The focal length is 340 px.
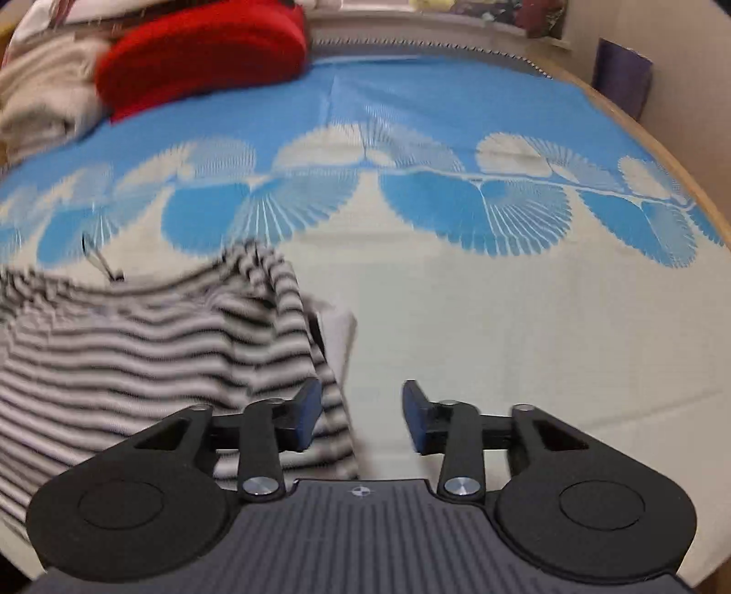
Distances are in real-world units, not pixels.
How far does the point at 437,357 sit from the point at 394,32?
122.2 centimetres

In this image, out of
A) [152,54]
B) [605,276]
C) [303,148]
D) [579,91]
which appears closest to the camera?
[605,276]

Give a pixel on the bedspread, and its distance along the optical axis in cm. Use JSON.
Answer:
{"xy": [502, 320], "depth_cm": 28.2}

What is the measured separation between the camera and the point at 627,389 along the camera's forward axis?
0.23 meters

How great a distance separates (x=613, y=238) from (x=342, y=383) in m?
0.39

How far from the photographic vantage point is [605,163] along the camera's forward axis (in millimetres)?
469

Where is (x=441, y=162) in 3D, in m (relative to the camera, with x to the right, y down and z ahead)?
(0.110, -0.202, 0.438)

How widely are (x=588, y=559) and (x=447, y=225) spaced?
1.161 feet

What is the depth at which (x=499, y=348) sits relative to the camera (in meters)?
0.27

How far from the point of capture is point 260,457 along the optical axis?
0.222 feet

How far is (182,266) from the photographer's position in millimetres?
329

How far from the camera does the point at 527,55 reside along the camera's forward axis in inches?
36.45

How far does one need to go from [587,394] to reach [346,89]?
0.70 meters

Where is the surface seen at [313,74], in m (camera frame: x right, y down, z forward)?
(-0.125, -0.587, 0.709)

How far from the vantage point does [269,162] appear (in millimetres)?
449

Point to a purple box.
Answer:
(621,73)

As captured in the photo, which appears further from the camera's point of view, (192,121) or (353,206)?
(192,121)

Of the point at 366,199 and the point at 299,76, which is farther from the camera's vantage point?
the point at 299,76

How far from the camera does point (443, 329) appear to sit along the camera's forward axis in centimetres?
27.8
